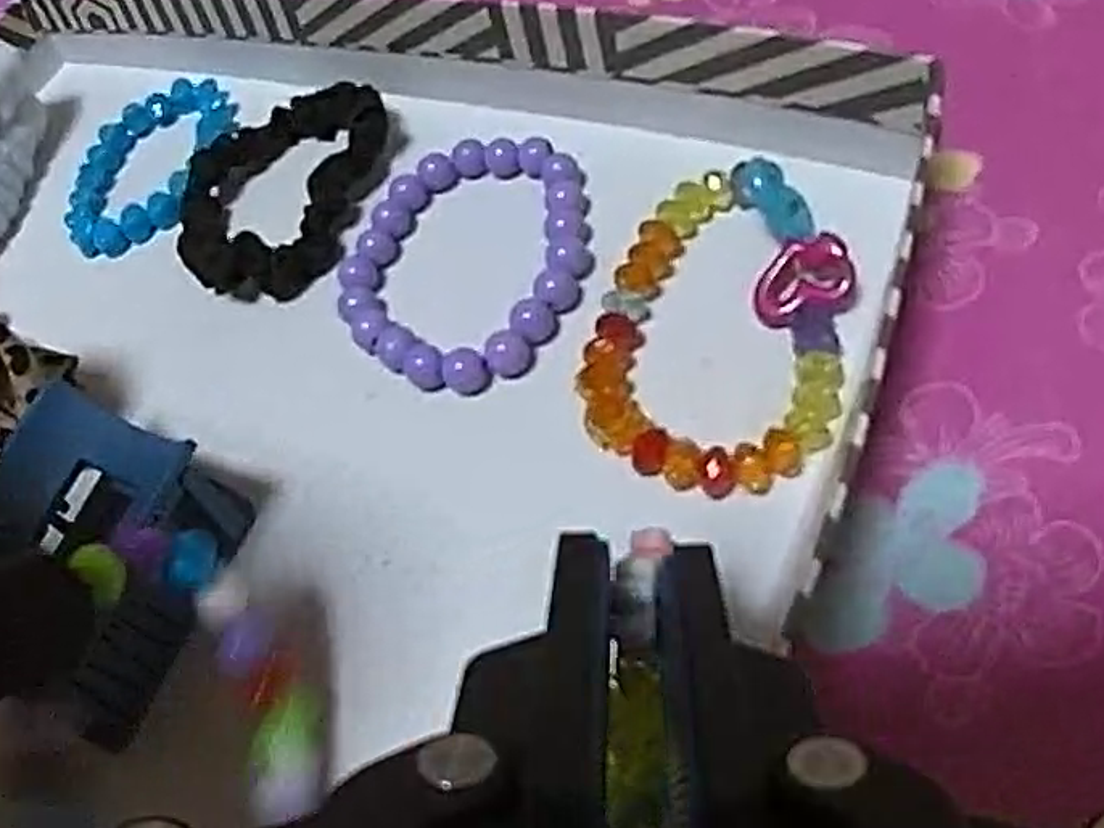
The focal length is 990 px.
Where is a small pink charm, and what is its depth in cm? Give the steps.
Pixel: (808, 272)
Edge pixels: (753, 295), (853, 262)
Size in pixels = sqrt((853 - 753)^2 + (295 - 262)^2) = 105 px
Real size: about 2.2 cm
Depth = focal length * real size / size in pixels = 990 * 2.2 / 105 = 20.7 cm
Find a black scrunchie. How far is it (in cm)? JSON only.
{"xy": [237, 266], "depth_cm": 23.5}
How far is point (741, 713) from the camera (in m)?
0.09
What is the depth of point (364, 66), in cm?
26.9
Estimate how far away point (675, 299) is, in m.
0.21
